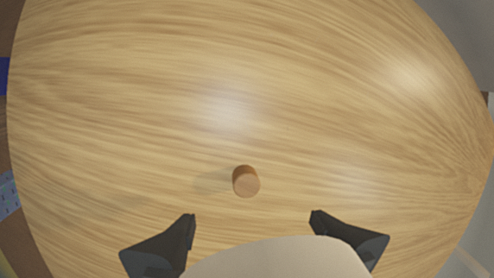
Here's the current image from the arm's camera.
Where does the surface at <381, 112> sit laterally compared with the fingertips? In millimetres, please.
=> Roughly 163 millimetres right for the surface at <381, 112>.
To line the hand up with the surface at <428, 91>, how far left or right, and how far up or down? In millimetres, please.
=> 282 millimetres right and 105 millimetres up, roughly.
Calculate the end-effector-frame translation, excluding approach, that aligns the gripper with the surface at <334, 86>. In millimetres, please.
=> Shift 91 millimetres right and 83 millimetres up.
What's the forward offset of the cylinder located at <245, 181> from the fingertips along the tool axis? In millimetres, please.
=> About 57 millimetres along the axis.
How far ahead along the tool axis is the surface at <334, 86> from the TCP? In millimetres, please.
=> 85 millimetres.
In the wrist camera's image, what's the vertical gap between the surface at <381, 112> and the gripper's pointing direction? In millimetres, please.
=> Around 62 millimetres up, I think.
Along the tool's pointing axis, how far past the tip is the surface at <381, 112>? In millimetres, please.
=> 87 millimetres in the pointing direction.
